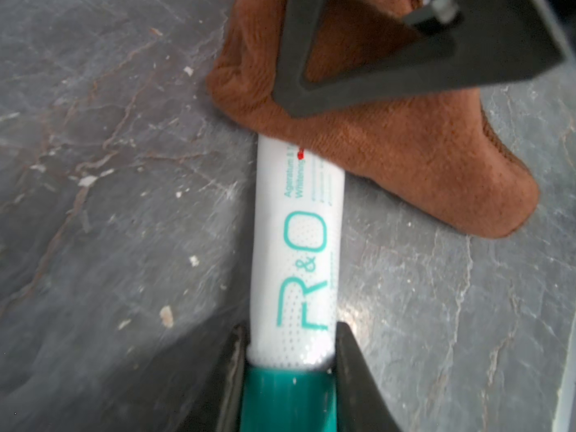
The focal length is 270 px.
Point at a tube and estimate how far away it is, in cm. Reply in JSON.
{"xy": [288, 410], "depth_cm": 7.0}
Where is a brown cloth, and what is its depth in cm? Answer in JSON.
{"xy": [424, 145], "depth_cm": 10.6}
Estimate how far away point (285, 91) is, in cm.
9.9
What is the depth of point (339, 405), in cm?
6.8
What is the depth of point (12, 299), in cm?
8.3
